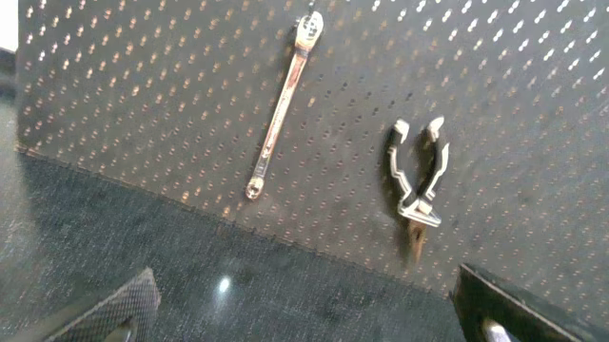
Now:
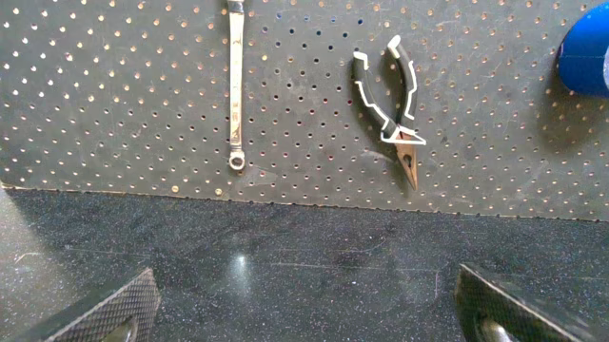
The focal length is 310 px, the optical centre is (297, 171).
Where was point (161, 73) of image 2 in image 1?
[210, 86]
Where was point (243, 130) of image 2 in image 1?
[270, 162]
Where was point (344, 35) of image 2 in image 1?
[392, 103]
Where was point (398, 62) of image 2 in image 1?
[434, 141]
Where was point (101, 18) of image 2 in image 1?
[173, 22]
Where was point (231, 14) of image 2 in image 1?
[295, 55]
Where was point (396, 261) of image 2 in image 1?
[383, 331]
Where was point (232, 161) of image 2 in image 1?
[249, 188]
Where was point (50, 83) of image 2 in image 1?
[103, 64]
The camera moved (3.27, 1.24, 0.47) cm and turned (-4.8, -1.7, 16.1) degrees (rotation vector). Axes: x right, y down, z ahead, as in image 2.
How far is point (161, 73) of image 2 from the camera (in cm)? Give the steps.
Match in image 1: (210, 86)
Lens distortion: small
Without the rotation = (210, 86) rotated by (4.8, 1.7, -16.1) degrees = (194, 86)
Shift in x = 194 − 161 = 33 px
Pixels from centre = 194 − 297 = -103 px
Depth = (focal length × move right − pixels from centre × move ahead) / shift = (310 × 3.27 − (-103) × 0.47) / 33 = (1013.7 − (-48.41)) / 33 = 1062.11 / 33 = 32.2 cm
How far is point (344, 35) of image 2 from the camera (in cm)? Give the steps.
Match in image 1: (392, 103)
Lens distortion: small
Without the rotation = (392, 103) rotated by (4.8, 1.7, -16.1) degrees = (377, 49)
Shift in x = 377 − 344 = 33 px
Pixels from centre = 377 − 297 = 80 px
Depth = (focal length × move right − pixels from centre × move ahead) / shift = (310 × 3.27 − 80 × 0.47) / 33 = (1013.7 − 37.6) / 33 = 976.1 / 33 = 29.6 cm
